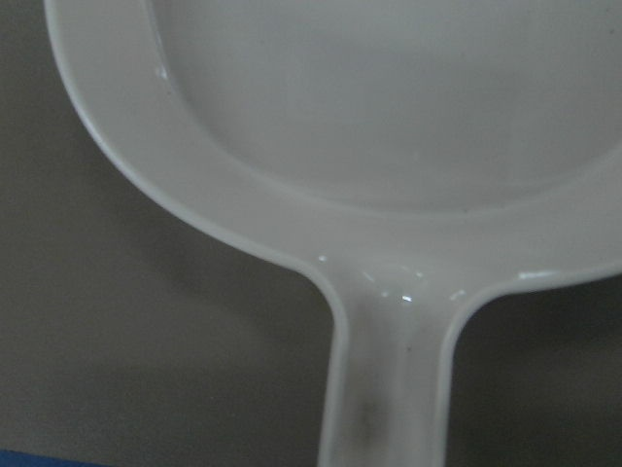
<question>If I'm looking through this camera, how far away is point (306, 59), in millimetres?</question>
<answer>169 mm</answer>
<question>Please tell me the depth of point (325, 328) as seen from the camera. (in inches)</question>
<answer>7.2 in</answer>
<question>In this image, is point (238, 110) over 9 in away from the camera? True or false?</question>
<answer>false</answer>
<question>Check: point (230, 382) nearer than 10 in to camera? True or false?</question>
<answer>true</answer>
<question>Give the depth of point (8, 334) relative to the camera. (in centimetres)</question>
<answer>19.5 cm</answer>
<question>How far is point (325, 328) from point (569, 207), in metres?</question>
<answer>0.102 m</answer>
